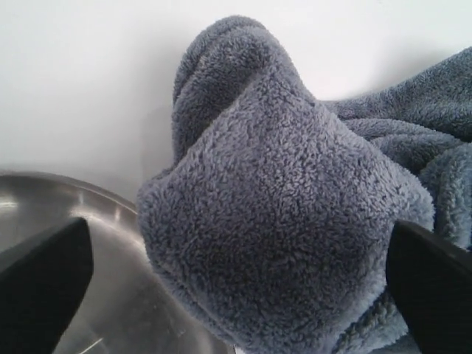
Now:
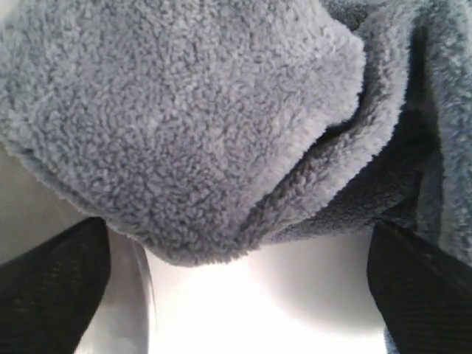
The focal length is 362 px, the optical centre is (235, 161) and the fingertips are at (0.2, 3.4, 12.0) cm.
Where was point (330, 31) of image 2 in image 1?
[404, 190]
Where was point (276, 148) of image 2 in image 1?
[362, 286]
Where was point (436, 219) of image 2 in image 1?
out of view
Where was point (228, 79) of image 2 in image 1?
[323, 227]
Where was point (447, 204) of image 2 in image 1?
out of view
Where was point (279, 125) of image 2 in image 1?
[365, 266]
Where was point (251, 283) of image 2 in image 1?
out of view
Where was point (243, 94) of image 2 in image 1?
[335, 239]
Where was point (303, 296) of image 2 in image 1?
out of view
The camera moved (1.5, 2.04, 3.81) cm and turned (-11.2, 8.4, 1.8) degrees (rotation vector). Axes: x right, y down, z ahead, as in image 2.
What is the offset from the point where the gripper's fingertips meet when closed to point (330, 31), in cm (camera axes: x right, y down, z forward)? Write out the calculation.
Same point in image 1: (404, 190)
Lens distortion: small
Without the rotation = (404, 190) rotated by (11.2, -8.4, -1.8) degrees = (343, 115)
Shift in y = 115 − 31 = 84 px
Pixels from centre = 115 − 161 = -46 px
Depth = (focal length × move down − pixels from centre × move ahead) ÷ shift = (362 × 2.04 − (-46) × 3.81) ÷ 84 = (738.48 − (-175.26)) ÷ 84 = 913.74 ÷ 84 = 10.9 cm
Right of the camera = (x − centre x) × depth ÷ focal length = (330 − 235) × 10.9 ÷ 362 = 2.9 cm
Down from the camera = (y − centre y) × depth ÷ focal length = (31 − 161) × 10.9 ÷ 362 = -3.9 cm
From the fingertips = (right, down, depth) − fingertips = (2.9, -3.9, 10.9) − (0.2, 3.4, 12.0) = (2.7, -7.3, -1.1) cm
Is that point where the fingertips would close? no
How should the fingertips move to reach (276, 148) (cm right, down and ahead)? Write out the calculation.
Same point in image 1: (362, 286)
Lens distortion: small
Without the rotation = (362, 286) rotated by (11.2, -8.4, -1.8) degrees = (303, 205)
Shift in y = 205 − 148 = 57 px
Pixels from centre = 205 − 161 = 44 px
Depth = (focal length × move down − pixels from centre × move ahead) ÷ shift = (362 × 2.04 − 44 × 3.81) ÷ 57 = (738.48 − 167.64) ÷ 57 = 570.84 ÷ 57 = 10.0 cm
Right of the camera = (x − centre x) × depth ÷ focal length = (276 − 235) × 10.0 ÷ 362 = 1.1 cm
Down from the camera = (y − centre y) × depth ÷ focal length = (148 − 161) × 10.0 ÷ 362 = -0.4 cm
From the fingertips = (right, down, depth) − fingertips = (1.1, -0.4, 10.0) − (0.2, 3.4, 12.0) = (0.9, -3.8, -2.0) cm
Is that point where the fingertips would close? no
